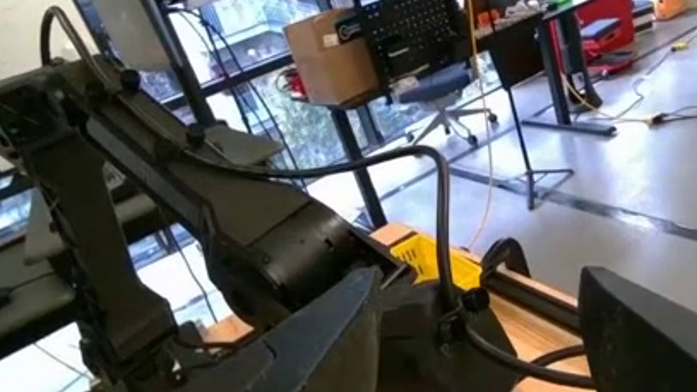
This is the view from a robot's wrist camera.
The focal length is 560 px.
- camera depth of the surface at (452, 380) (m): 0.262
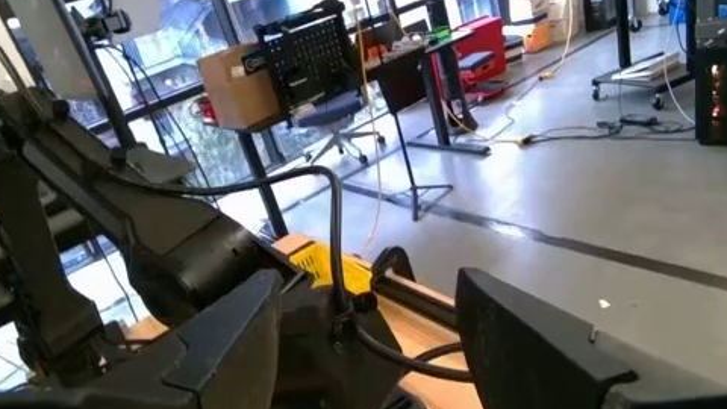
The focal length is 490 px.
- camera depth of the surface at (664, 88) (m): 3.293
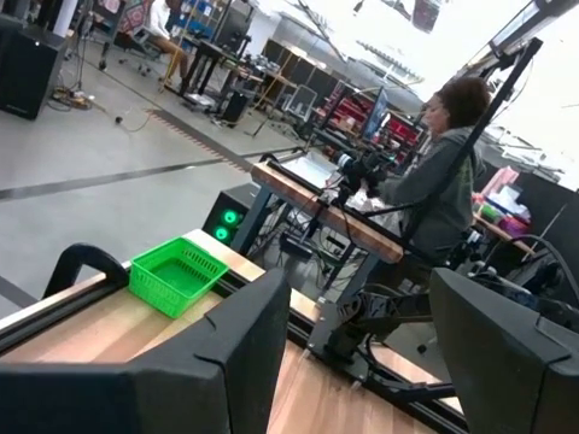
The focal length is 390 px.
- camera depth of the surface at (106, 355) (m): 0.515
